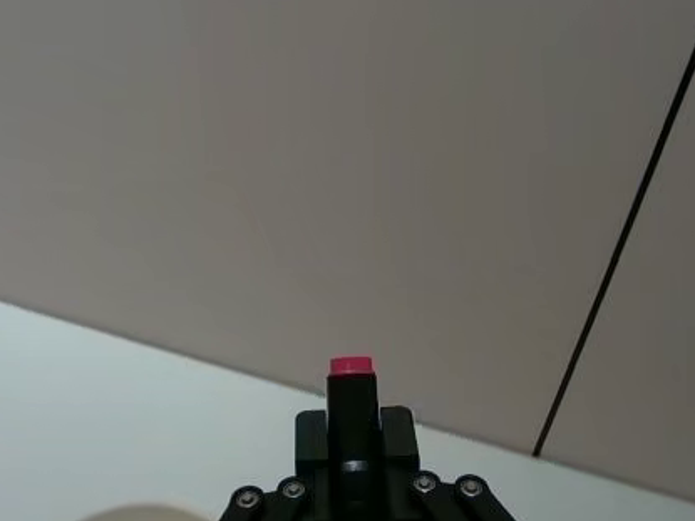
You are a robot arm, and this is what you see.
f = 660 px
Compared with the spot at pixel (458, 10), is the spot at pixel (106, 20) closer to the camera?

no

Compared with the spot at pixel (592, 71), is the spot at pixel (29, 141) closer to the camera?

no

What's the as-the-crow-flies distance from the spot at pixel (429, 51) to the spot at pixel (458, 10)? A rough figure will do.

24 millimetres

the spot at pixel (479, 163) further than 800 millimetres from cam

no

